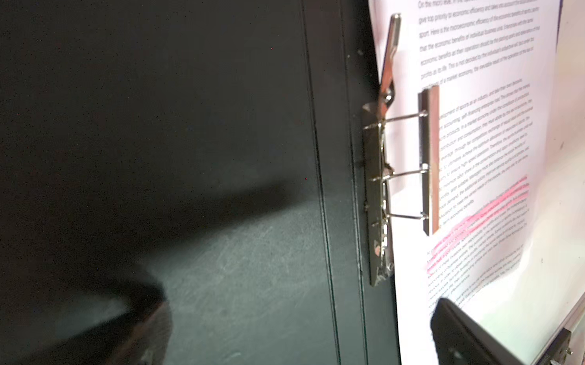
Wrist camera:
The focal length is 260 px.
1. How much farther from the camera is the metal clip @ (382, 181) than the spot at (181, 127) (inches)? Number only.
2.0
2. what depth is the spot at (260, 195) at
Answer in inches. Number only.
4.3
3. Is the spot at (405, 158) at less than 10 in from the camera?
Yes
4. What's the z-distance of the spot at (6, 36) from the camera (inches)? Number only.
2.5
